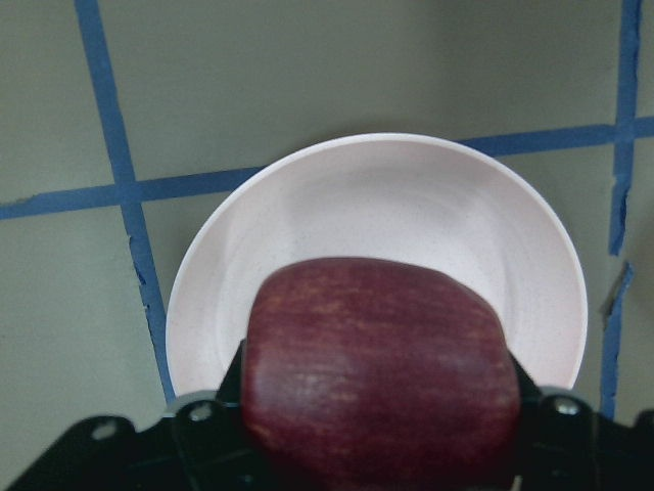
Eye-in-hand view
Operator: Given point 419,450 and the plate at 408,193, return the one closer to the camera.
Robot: Point 419,450
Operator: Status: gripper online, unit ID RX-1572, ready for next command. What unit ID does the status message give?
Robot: RX-1572
Operator: I'd like the distance from the camera to the apple at 378,367. Use millimeters.
Robot: 108 mm
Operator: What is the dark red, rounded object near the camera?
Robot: It looks like an apple
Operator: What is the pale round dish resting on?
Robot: A grey surface marked with blue tape
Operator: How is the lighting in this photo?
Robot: The lighting is rather dim and soft, with the lower part of the picture darkest.
